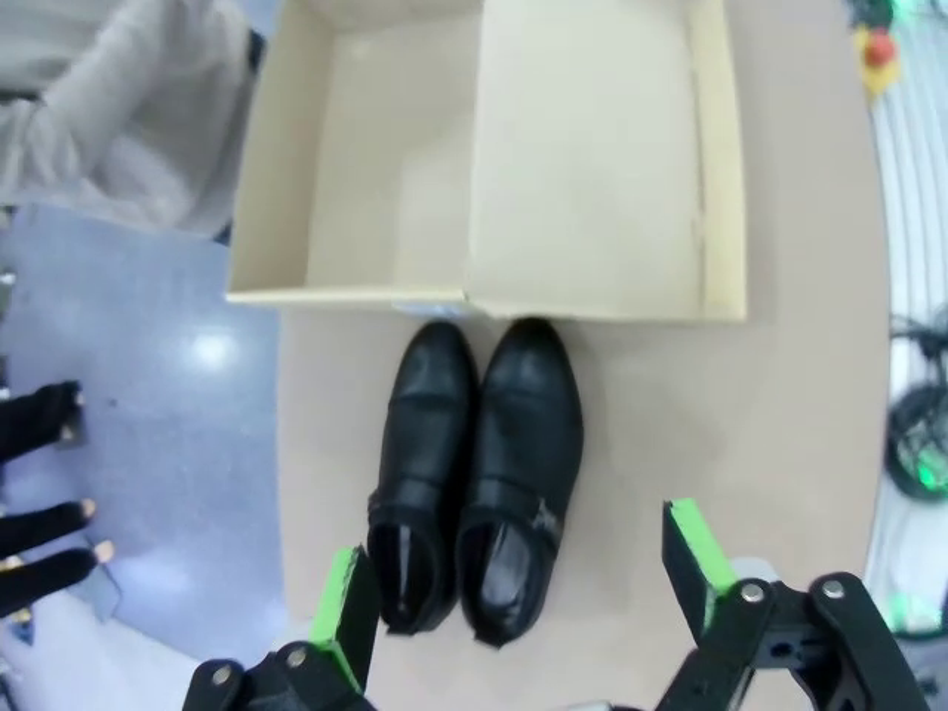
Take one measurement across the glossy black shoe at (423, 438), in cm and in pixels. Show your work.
Physical size ≈ 26.9 cm
Edges: (403, 634), (436, 323)
Apparent size = √((436 − 403)² + (634 − 323)²) = 313 px
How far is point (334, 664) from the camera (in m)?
0.094
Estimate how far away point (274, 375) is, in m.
1.526
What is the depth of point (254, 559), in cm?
157.5
